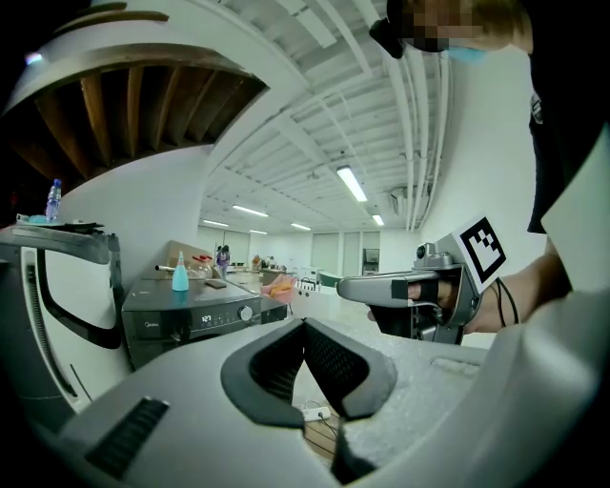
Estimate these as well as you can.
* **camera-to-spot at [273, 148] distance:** 6.6 feet
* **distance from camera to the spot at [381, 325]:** 0.5 feet
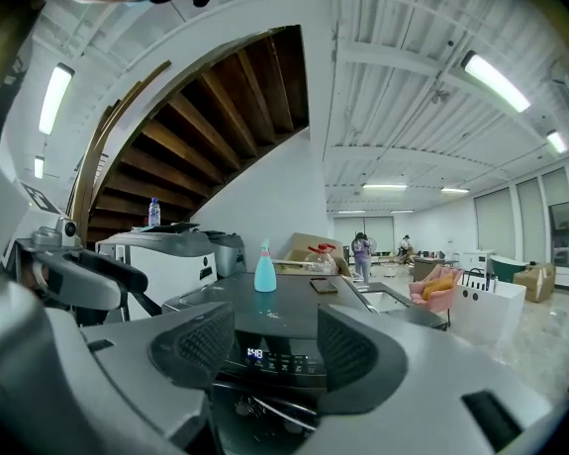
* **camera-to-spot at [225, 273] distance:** 4.2 feet
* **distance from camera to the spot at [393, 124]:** 5.6 feet
